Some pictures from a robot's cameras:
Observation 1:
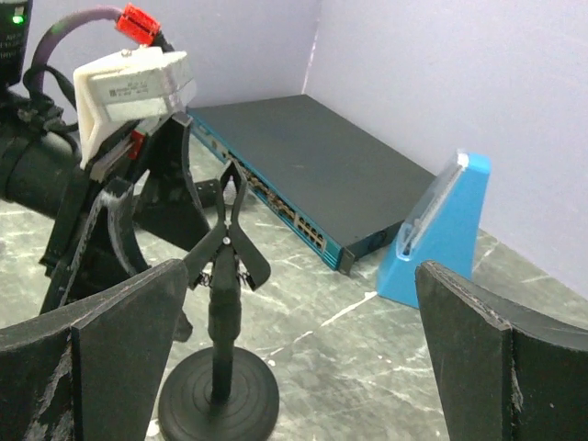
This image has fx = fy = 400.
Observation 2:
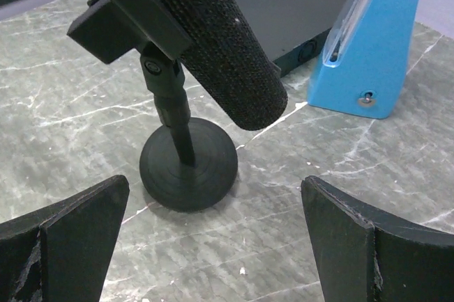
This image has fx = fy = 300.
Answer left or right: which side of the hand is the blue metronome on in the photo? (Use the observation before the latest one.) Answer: right
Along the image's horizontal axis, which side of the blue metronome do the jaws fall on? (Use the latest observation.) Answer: left
